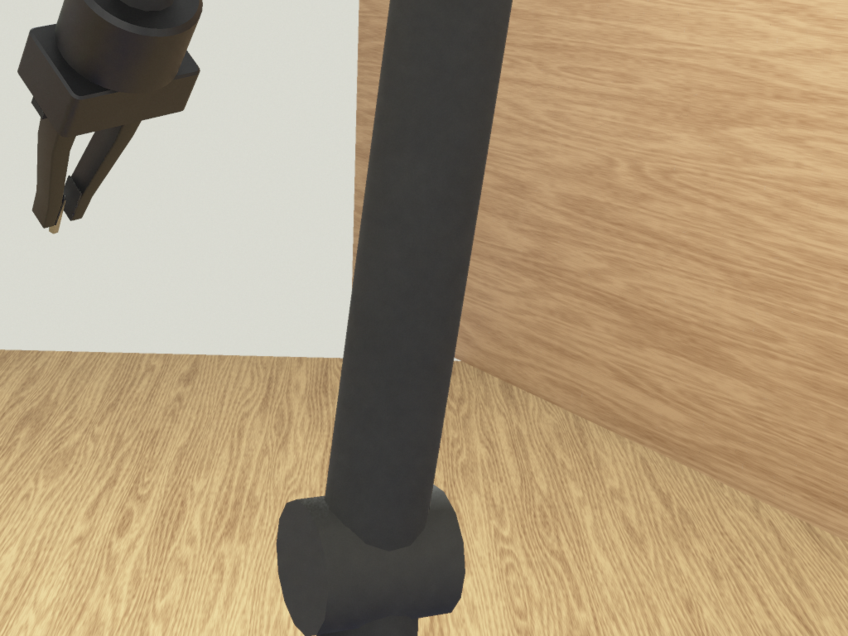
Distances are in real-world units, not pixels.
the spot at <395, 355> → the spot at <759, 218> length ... 11.4ft
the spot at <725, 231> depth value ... 13.4ft
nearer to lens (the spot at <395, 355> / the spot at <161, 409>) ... the spot at <395, 355>
